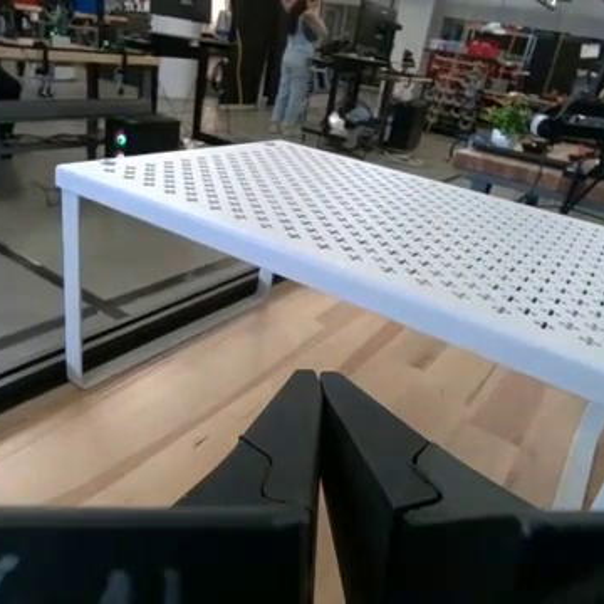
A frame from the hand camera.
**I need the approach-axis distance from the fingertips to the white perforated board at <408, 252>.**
approx. 15.0 cm

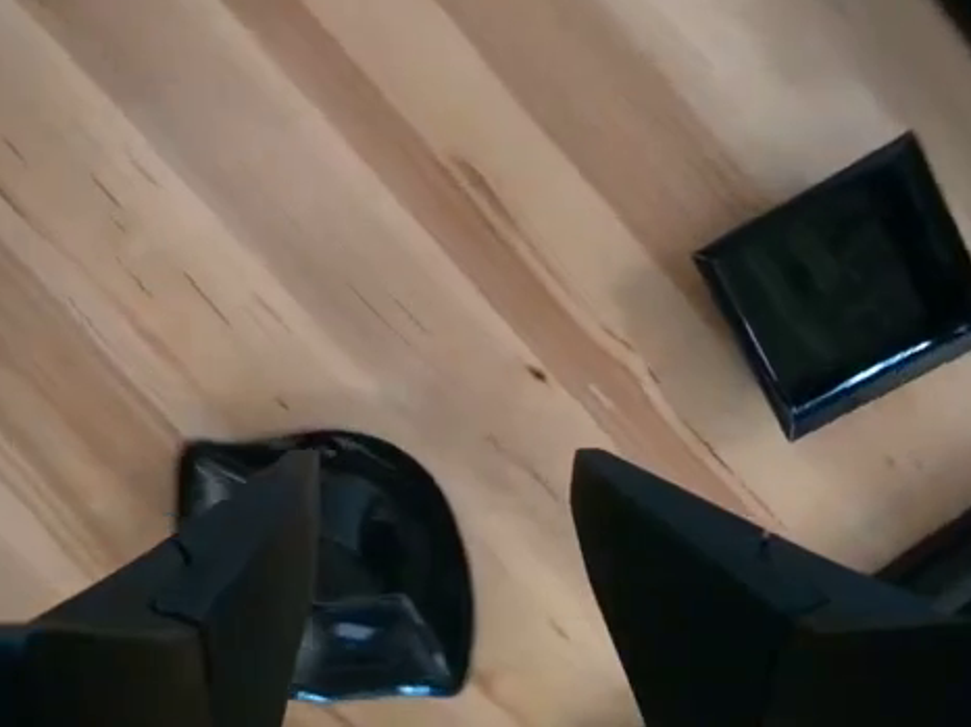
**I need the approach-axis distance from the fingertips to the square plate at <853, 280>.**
approx. 8.5 cm

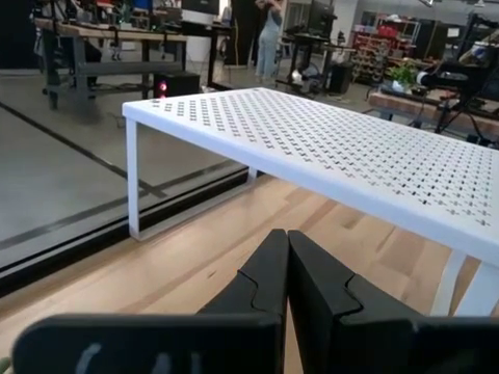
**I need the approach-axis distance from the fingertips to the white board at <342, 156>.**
approx. 15.2 cm

